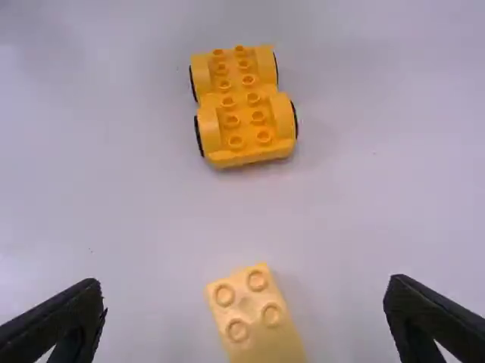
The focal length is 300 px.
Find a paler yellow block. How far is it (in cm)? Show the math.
Location: (258, 333)
Edges: (220, 337), (287, 310)
Size in the image = √((287 - 220)² + (337 - 310)²) = 72 px
Actual size ≈ 3.1 cm
Depth = focal length · actual size / size in the image = 300 · 3.1 / 72 = 12.9 cm
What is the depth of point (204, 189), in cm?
18.5
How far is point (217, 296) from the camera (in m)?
0.134
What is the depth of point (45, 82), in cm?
24.5
